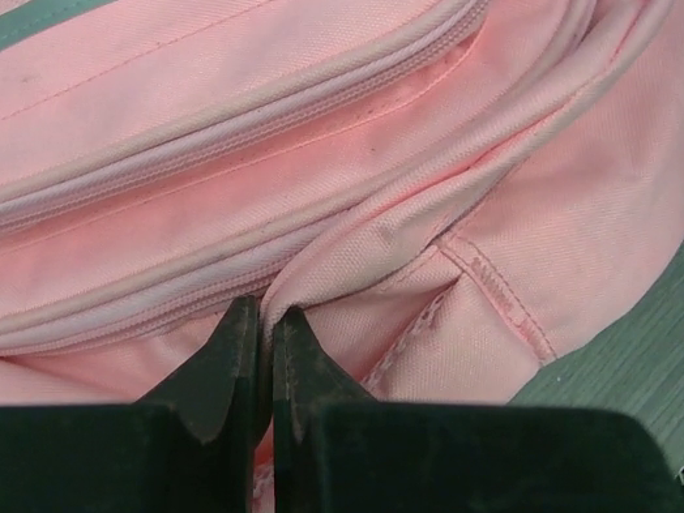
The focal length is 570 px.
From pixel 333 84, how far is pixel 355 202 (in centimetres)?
3.3

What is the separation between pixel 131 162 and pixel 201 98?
2.5cm

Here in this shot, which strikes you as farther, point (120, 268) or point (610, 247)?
point (610, 247)

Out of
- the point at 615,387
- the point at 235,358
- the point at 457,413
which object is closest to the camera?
the point at 457,413

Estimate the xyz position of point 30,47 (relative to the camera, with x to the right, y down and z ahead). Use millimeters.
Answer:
(-93, -62, 156)

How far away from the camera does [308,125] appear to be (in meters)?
0.15

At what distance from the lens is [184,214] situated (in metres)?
0.15

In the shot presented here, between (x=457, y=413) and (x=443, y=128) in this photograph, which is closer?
(x=457, y=413)

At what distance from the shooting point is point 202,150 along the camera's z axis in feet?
0.48

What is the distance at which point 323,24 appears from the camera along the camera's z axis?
0.501ft

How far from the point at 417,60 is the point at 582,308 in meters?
0.08

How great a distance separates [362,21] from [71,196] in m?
0.09

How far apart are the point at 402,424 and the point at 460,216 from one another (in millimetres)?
129

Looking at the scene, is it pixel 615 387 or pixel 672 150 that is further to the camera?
pixel 615 387

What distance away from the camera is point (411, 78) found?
0.538 ft

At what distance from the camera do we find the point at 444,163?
0.14 metres

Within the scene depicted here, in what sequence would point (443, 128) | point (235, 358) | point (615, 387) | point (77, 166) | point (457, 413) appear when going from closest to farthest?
1. point (457, 413)
2. point (235, 358)
3. point (77, 166)
4. point (443, 128)
5. point (615, 387)

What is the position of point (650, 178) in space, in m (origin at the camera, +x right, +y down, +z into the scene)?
(0.087, -0.022, 0.171)

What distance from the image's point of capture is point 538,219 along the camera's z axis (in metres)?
0.17

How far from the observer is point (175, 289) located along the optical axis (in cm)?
14.1

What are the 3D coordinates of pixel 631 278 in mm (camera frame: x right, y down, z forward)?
(80, 6, 170)

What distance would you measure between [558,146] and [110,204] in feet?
0.42

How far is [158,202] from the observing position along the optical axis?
147 mm
